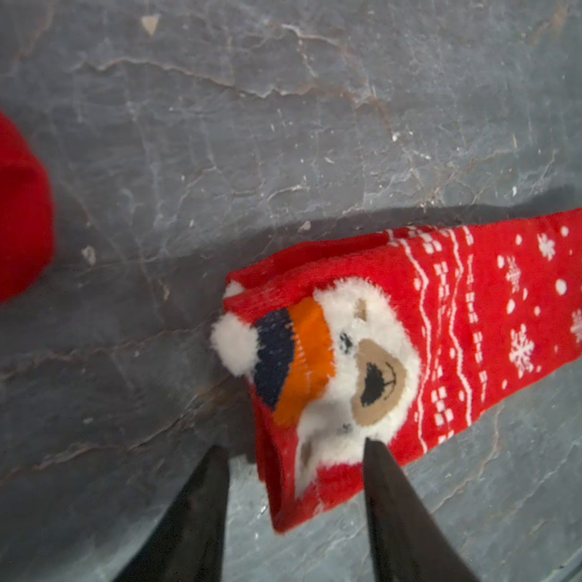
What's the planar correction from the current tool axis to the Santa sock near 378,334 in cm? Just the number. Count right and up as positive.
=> +2.7, +2.7
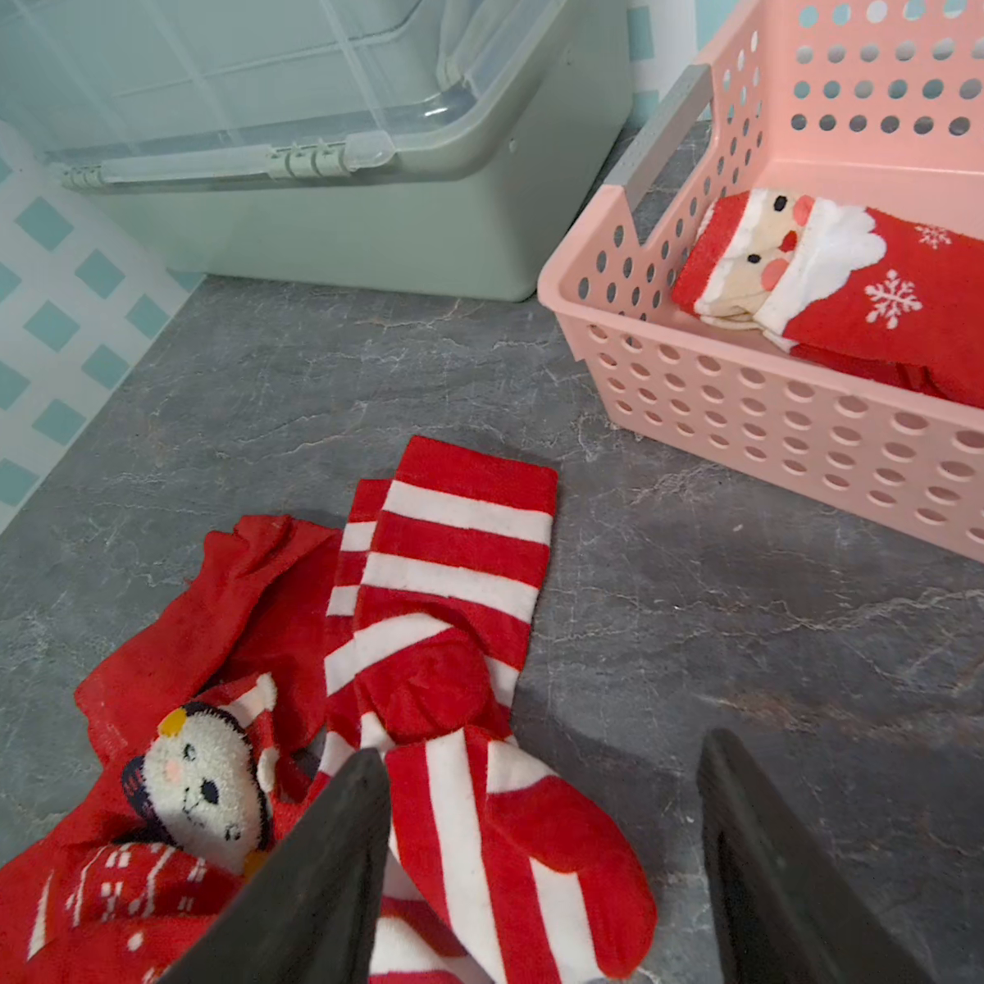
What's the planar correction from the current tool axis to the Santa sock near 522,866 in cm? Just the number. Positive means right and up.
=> -0.5, -10.1
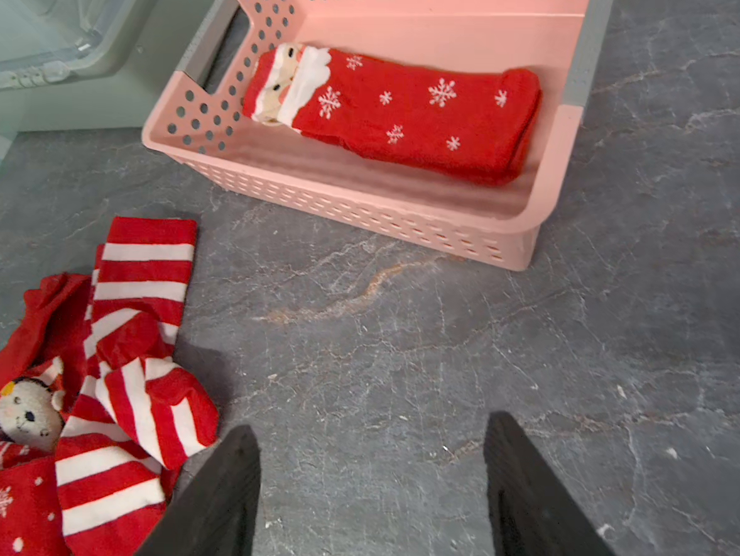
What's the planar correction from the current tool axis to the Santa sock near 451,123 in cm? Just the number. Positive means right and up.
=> +6.1, +0.8
